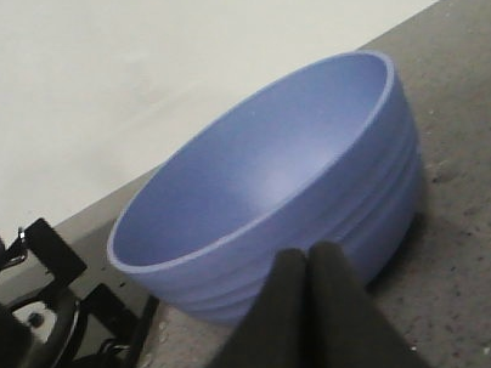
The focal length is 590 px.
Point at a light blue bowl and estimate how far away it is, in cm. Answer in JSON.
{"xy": [293, 170], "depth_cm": 33.4}
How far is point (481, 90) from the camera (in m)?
0.352
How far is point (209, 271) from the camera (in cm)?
20.2
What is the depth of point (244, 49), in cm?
58.4
